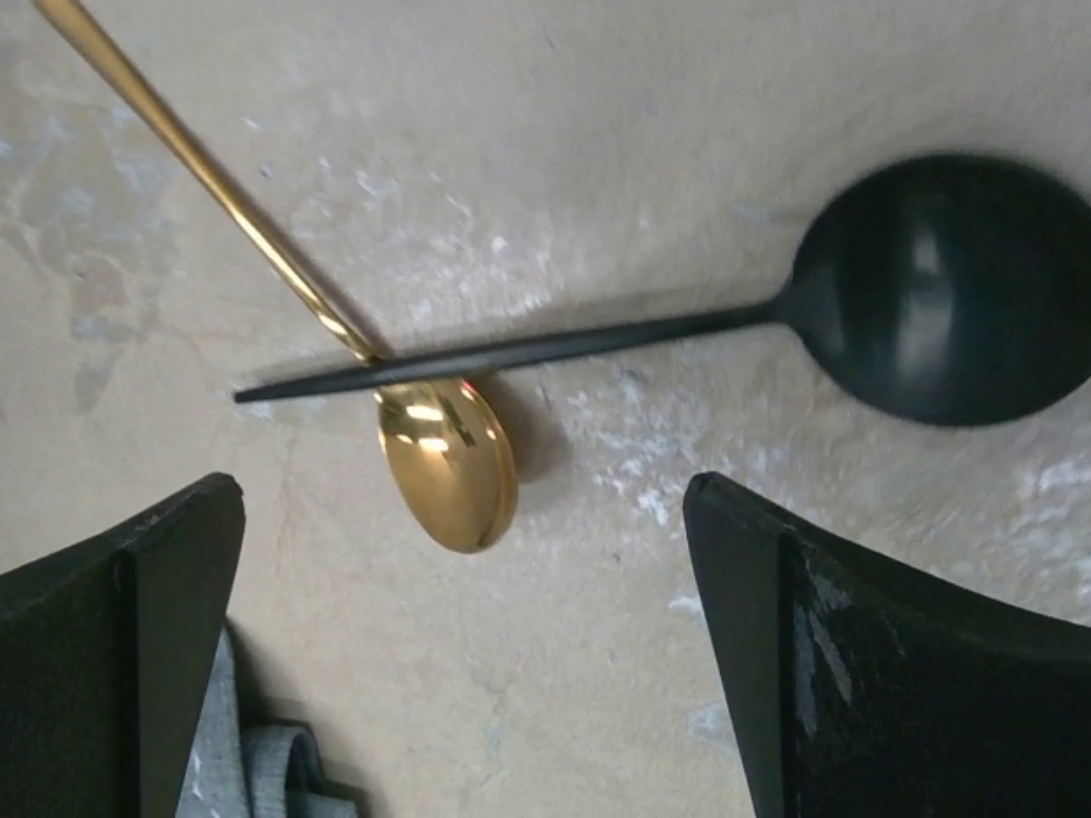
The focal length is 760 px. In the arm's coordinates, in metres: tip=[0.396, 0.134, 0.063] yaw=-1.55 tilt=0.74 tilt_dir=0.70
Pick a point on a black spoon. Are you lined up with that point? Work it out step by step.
Black spoon: pixel (950, 302)
Spot straight below the gripper: (563, 412)
Error right in the image: about 0.077 m
Error up in the image: about 0.038 m
Image right, in the arm's axes = (cos(yaw), sin(yaw)) = (cos(-1.55), sin(-1.55)) = (0.021, -1.000)
Image up, in the arm's axes = (-sin(yaw), cos(yaw)) = (1.000, 0.021)
Move = error right * image right + error up * image up = 0.077 * (0.021, -1.000) + 0.038 * (1.000, 0.021) = (0.040, -0.076) m
New position = tip + move = (0.396, 0.134) + (0.040, -0.076) = (0.436, 0.058) m
Distance to move = sqrt(0.040^2 + (-0.076)^2) = 0.086 m
Lined up (within 0.02 m)? 0.086 >= 0.02, so no
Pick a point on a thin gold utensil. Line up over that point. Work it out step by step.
Thin gold utensil: pixel (443, 442)
Spot straight below the gripper: (563, 412)
Error right in the image: about -0.026 m
Error up in the image: about -0.008 m
Image right, in the arm's axes = (cos(yaw), sin(yaw)) = (cos(-1.55), sin(-1.55)) = (0.021, -1.000)
Image up, in the arm's axes = (-sin(yaw), cos(yaw)) = (1.000, 0.021)
Move = error right * image right + error up * image up = -0.026 * (0.021, -1.000) + (-0.008) * (1.000, 0.021) = (-0.009, 0.026) m
New position = tip + move = (0.396, 0.134) + (-0.009, 0.026) = (0.387, 0.160) m
Distance to move = sqrt((-0.009)^2 + 0.026^2) = 0.028 m
Already lined up (within 0.02 m)? 0.028 >= 0.02, so no
